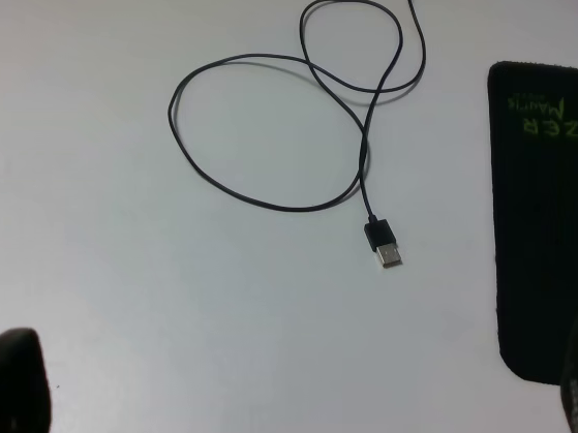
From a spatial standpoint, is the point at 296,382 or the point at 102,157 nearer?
the point at 296,382

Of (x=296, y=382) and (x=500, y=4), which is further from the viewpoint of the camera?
(x=500, y=4)

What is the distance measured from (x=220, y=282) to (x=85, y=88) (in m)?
0.188

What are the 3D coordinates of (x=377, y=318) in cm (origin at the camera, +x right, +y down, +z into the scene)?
(5.2, 6.0, 36.6)

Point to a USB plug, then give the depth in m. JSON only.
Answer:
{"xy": [386, 242], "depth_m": 0.389}

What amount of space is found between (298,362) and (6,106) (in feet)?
0.899

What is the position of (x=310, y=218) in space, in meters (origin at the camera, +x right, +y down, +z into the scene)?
(0.014, 0.001, 0.402)

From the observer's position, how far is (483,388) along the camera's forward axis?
346 millimetres

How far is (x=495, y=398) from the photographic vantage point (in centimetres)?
34.3

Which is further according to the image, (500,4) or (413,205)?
(500,4)

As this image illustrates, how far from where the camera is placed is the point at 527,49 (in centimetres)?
49.6

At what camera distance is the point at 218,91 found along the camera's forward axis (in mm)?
459

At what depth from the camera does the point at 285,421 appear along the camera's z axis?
33.2 cm

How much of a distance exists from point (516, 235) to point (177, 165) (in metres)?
0.224

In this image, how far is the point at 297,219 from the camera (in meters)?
0.402

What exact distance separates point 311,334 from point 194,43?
25.1cm

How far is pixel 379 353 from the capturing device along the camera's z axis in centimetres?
35.5

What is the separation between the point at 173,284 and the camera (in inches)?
14.66
